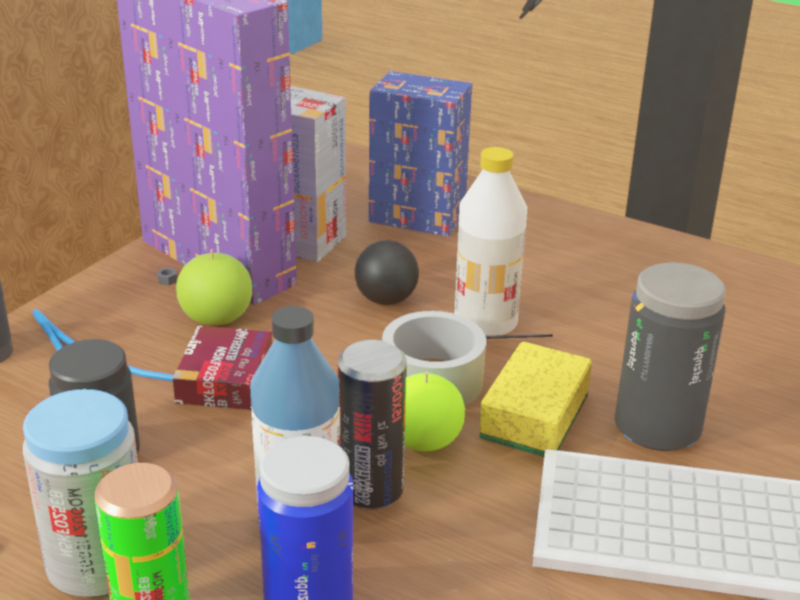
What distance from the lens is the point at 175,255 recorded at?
127.6 cm

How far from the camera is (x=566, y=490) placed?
36.99 inches

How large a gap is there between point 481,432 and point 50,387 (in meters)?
0.363

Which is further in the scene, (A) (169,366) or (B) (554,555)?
(A) (169,366)

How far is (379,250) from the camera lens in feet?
3.855

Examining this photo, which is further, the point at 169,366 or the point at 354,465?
the point at 169,366

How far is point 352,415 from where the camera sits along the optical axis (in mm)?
892

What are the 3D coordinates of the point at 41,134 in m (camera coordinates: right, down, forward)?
(-0.449, -0.207, 1.464)

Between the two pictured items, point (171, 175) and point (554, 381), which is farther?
point (171, 175)

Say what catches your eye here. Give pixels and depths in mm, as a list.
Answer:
- can [373,420]: 889 mm
- bottle [491,246]: 1109 mm

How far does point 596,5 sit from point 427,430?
174.00 inches

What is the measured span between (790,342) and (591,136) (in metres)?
2.772

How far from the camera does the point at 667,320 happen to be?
943 millimetres

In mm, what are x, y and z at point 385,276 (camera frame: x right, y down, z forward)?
(-14, -23, 1166)

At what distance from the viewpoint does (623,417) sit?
101.5 cm

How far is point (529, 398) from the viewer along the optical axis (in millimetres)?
1006

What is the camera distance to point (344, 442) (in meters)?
0.913

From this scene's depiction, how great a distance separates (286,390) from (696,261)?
632 mm
